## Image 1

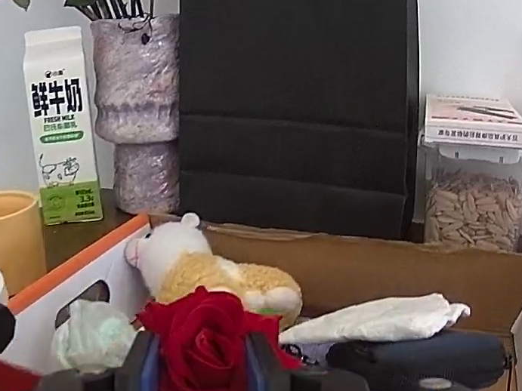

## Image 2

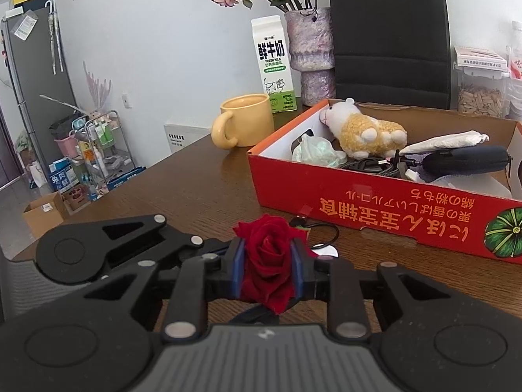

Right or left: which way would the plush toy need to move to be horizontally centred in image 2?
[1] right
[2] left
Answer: 2
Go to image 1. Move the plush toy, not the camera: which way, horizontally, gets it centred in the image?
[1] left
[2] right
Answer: 2
